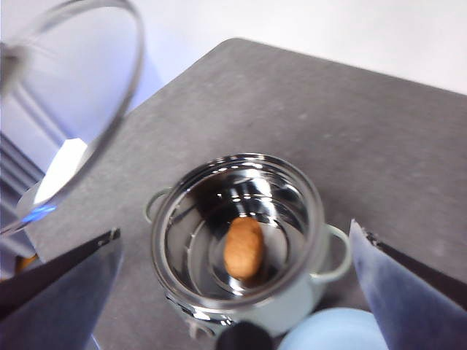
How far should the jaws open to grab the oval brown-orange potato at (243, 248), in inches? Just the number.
2.1
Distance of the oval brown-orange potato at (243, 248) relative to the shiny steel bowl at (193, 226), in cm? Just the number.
12.2
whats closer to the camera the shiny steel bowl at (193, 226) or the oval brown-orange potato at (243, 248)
oval brown-orange potato
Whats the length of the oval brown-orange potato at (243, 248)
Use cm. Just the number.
8.7
